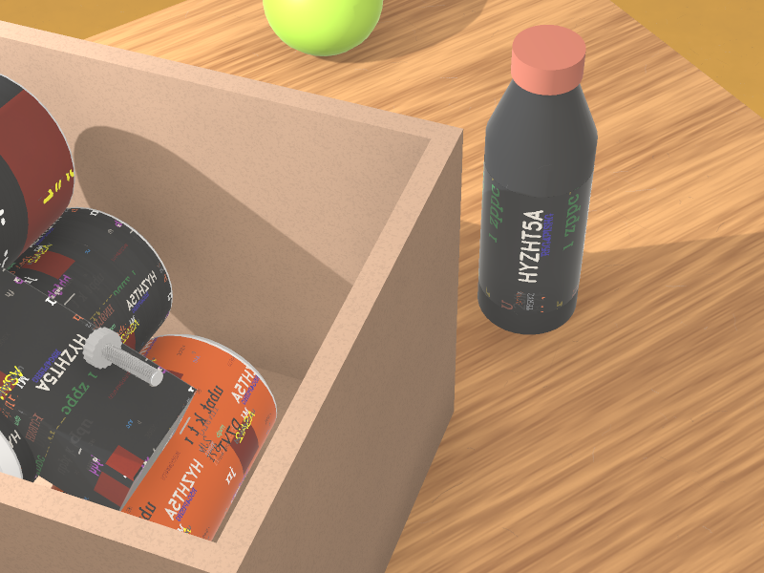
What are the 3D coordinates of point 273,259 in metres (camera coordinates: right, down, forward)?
(-0.046, -0.012, 0.586)

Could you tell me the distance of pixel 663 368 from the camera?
0.647m

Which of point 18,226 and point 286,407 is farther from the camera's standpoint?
point 286,407

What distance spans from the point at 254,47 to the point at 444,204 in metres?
0.341

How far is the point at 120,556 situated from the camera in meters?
0.397

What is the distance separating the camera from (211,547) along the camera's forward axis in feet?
1.276

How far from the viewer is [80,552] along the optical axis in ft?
1.328

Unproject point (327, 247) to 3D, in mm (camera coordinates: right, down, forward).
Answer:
(-23, -16, 568)

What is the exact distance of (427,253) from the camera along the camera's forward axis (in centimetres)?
50.3

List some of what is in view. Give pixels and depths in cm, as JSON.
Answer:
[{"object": "bottle", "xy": [537, 185], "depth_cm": 59.1}]

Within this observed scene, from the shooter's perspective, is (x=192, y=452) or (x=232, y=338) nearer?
(x=192, y=452)

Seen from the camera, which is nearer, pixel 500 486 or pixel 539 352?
pixel 500 486

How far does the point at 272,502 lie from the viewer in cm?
39.9

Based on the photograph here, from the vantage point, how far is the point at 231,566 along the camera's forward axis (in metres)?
0.385

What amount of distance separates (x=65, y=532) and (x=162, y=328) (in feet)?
0.853

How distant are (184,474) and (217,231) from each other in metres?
0.108

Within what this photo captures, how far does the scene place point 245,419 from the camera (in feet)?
1.861

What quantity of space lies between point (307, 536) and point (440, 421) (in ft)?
0.567
